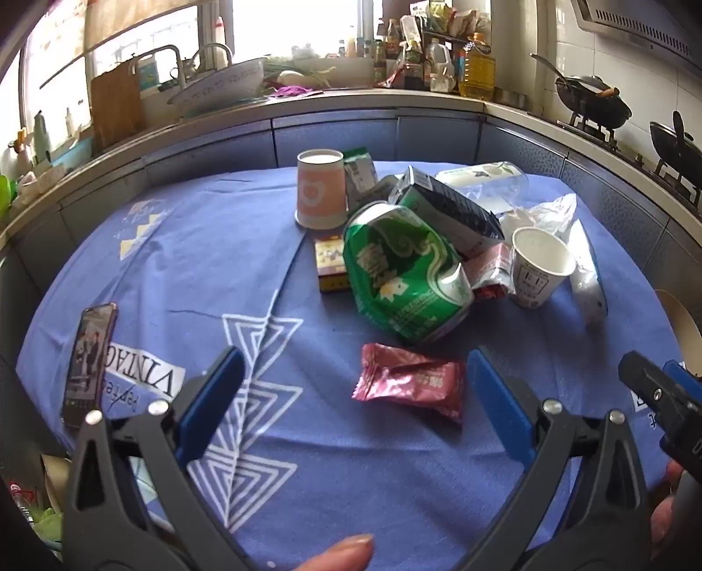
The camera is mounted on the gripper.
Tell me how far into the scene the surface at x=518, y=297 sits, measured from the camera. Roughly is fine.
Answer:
9 inches
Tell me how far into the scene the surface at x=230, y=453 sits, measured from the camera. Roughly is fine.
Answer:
6 inches
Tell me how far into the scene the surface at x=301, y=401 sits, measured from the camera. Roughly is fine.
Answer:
7 inches
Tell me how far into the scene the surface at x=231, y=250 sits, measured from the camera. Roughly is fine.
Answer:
12 inches
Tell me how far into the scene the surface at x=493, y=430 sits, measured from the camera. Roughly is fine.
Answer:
6 inches
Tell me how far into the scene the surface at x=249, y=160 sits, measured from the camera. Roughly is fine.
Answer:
26 inches
